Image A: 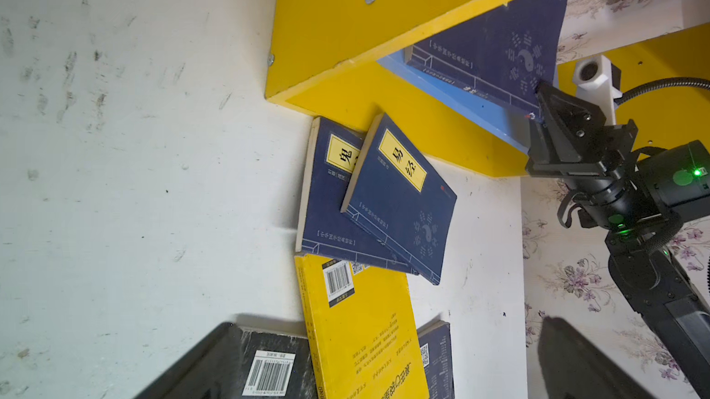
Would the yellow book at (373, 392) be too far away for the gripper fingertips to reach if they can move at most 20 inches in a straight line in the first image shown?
no
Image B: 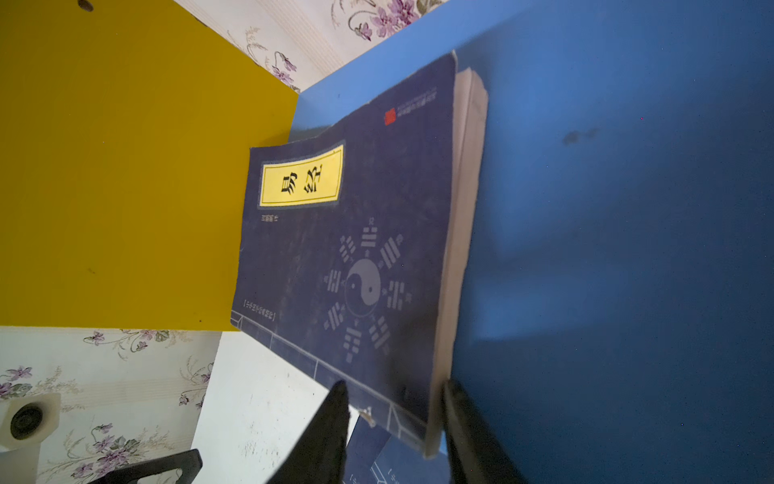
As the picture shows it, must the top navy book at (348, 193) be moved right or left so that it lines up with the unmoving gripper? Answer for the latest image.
right
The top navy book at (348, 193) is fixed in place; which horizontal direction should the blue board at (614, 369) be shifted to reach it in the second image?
left
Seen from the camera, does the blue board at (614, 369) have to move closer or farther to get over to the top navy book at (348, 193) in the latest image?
farther
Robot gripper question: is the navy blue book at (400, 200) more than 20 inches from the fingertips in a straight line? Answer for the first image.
no
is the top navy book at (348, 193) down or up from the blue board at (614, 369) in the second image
up
